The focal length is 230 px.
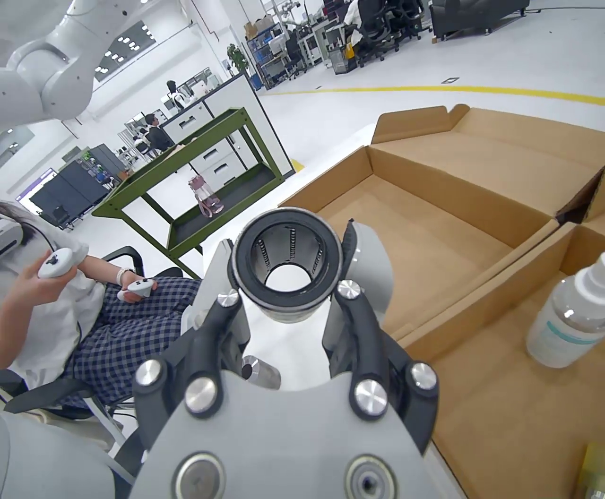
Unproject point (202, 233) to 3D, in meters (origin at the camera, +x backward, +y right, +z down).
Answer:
(-1.038, -0.418, -0.032)

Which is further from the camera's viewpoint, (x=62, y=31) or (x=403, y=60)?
(x=403, y=60)

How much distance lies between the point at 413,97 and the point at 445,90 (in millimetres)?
278

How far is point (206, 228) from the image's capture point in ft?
3.409

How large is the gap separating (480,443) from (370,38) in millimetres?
4597

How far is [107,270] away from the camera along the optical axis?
0.719 meters

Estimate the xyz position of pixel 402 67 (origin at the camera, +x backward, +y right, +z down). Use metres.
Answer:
(-2.709, 1.400, -2.195)

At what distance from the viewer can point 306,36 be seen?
15.623 ft

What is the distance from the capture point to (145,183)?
34.17 inches

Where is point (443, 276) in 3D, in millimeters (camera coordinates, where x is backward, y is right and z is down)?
(-268, 185, 45)

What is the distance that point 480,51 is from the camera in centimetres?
205.0

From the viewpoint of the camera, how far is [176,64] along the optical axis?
5.036 metres

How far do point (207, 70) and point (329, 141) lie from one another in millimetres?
4924

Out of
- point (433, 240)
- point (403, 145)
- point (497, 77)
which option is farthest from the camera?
point (497, 77)

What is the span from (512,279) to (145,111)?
6.969 metres

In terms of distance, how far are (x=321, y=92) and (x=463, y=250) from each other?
4.132m

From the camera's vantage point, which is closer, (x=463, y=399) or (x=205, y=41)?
(x=463, y=399)

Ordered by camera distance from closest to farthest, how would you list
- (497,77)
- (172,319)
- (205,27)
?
1. (172,319)
2. (497,77)
3. (205,27)

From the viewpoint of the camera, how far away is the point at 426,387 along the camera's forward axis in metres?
0.064

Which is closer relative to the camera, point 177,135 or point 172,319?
point 172,319

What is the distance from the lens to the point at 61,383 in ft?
1.605

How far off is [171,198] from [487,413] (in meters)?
3.884

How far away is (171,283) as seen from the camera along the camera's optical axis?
2.301ft
